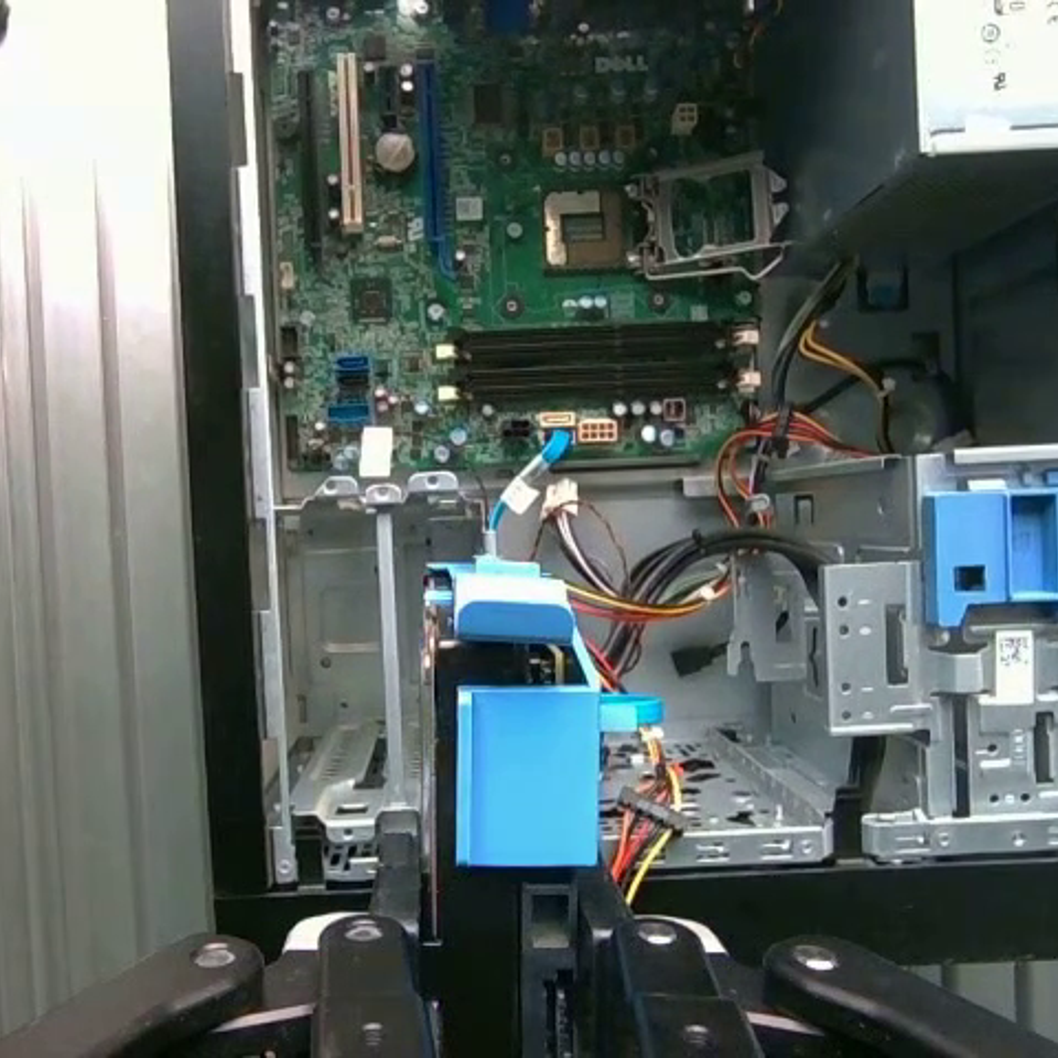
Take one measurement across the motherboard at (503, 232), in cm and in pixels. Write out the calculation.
Physical size ≈ 24.7 cm
Endpoints: (277, 236), (775, 228)
Apparent size = √((775 - 277)² + (236 - 228)²) = 498 px
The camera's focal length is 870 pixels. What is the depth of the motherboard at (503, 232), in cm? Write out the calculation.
Depth = focal length · physical size / apparent size = 870 · 24.7 / 498 = 43.2 cm
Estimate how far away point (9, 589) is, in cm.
47.0
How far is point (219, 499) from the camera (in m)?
0.29
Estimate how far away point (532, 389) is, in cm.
44.2
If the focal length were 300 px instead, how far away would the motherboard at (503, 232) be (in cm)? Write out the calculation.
Depth = focal length · physical size / apparent size = 300 · 24.7 / 498 = 14.9 cm
